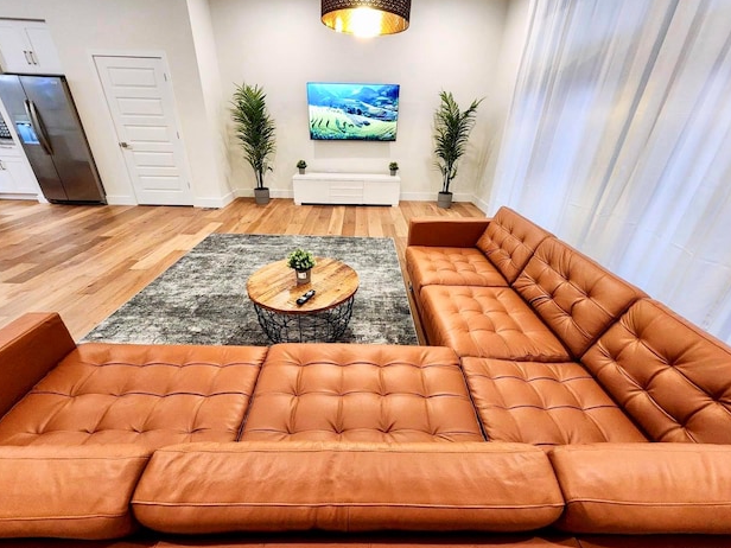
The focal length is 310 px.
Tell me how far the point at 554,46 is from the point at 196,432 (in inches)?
150

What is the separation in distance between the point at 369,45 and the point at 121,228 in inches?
170

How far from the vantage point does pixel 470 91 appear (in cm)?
486

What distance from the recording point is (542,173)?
9.54 ft

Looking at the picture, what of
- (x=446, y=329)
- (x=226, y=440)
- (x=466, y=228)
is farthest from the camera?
(x=466, y=228)

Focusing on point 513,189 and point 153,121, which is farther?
point 153,121

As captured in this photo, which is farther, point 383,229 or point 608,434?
point 383,229

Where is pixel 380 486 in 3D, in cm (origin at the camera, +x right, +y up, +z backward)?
(3, -44, -64)

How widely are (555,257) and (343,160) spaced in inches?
163

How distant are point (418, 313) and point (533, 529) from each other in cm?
182

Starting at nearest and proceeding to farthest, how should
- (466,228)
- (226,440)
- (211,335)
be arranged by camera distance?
(226,440), (211,335), (466,228)

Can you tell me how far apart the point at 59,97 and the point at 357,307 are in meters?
5.14

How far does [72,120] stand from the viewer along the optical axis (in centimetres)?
427

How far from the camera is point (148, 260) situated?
3.20 metres

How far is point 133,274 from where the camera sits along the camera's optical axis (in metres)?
2.92

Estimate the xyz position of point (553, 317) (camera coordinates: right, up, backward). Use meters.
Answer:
(1.02, -0.23, -1.68)

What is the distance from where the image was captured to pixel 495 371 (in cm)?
139

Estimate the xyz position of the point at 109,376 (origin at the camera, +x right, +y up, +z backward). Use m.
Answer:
(-1.06, -0.42, -1.27)

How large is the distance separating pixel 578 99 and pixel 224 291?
3.33 metres

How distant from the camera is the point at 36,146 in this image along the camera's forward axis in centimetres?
434

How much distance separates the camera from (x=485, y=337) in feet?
5.18

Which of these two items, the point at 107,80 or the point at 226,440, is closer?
the point at 226,440

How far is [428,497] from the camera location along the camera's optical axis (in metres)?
0.63
